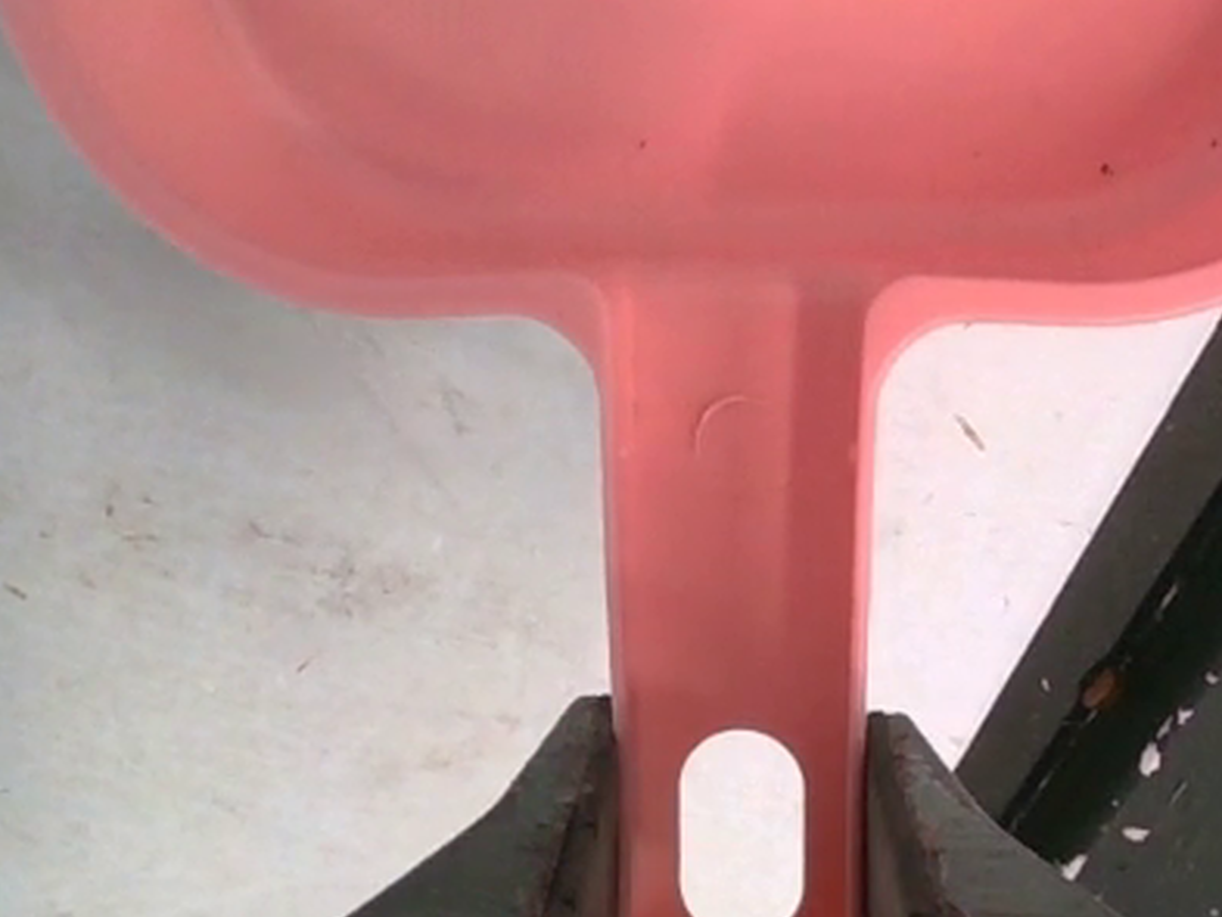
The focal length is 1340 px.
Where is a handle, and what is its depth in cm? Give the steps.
Position in the image: (735, 359)
Opposite edges: (617, 685), (862, 685)
Size in pixels = 862 - 617 = 245 px
True size ~ 2.4 cm
Distance = focal length * true size / size in pixels = 1340 * 2.4 / 245 = 13.1 cm
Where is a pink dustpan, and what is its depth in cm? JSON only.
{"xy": [744, 94], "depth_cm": 14.0}
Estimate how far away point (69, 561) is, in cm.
21.3
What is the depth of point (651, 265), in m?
0.12
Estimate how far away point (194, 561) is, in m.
0.21
